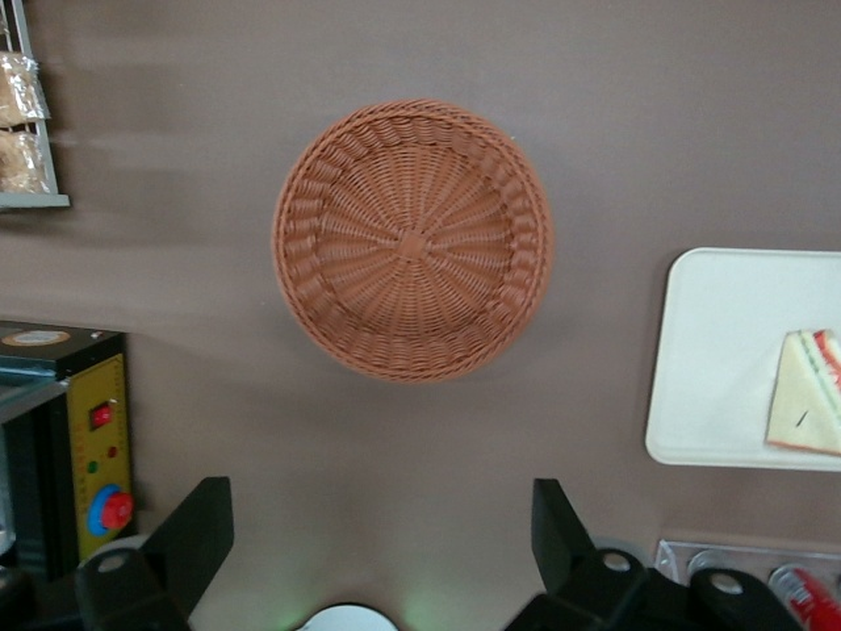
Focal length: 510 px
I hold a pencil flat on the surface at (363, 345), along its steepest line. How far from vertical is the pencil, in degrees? 39°
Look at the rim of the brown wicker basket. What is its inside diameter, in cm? 27.4 cm
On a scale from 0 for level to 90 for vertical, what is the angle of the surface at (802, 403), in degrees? 4°
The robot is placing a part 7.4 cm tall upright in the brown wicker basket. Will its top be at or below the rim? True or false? false
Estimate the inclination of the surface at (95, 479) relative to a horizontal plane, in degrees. 90°
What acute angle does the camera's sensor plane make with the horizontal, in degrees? 13°
